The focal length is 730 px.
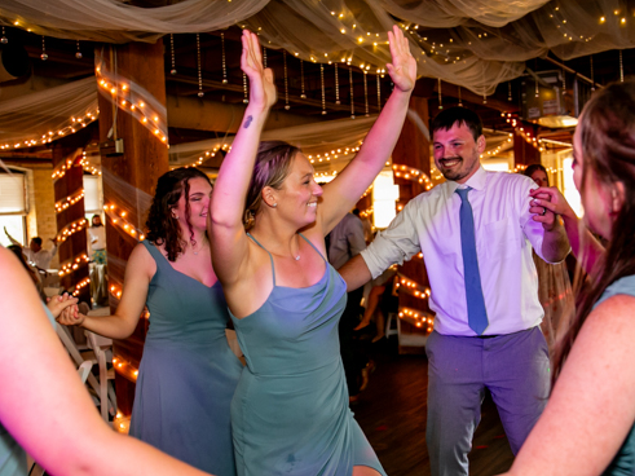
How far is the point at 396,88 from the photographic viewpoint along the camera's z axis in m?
2.32

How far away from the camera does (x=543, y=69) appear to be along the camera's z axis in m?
8.46

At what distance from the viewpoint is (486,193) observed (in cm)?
296

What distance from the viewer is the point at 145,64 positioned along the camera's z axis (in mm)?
4450

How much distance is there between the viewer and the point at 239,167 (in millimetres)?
1643

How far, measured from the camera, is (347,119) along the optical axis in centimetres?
938

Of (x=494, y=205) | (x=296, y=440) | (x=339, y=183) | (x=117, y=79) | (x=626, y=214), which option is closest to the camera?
(x=626, y=214)

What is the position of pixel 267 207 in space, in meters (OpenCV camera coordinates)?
(-0.15, -0.09, 2.14)

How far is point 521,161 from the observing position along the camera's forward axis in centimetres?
1076

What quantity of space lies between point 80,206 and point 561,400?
377 inches

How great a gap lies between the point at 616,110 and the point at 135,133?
12.2 ft

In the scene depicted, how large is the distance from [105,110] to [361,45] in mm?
1682

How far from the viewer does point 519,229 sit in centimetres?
292

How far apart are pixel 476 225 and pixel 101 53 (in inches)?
107

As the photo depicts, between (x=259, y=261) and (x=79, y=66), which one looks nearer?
(x=259, y=261)

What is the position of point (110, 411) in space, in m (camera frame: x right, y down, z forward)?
(-1.47, 1.23, 5.06)

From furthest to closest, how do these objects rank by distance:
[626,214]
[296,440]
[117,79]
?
[117,79], [296,440], [626,214]

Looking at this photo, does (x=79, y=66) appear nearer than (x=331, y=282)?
No

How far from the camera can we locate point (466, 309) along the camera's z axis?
110 inches

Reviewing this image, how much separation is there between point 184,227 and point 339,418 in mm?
1137

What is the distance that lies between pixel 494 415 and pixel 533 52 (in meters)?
2.73

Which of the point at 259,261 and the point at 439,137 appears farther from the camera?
the point at 439,137

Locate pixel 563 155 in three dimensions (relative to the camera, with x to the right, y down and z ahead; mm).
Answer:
(5437, -1810, 16353)
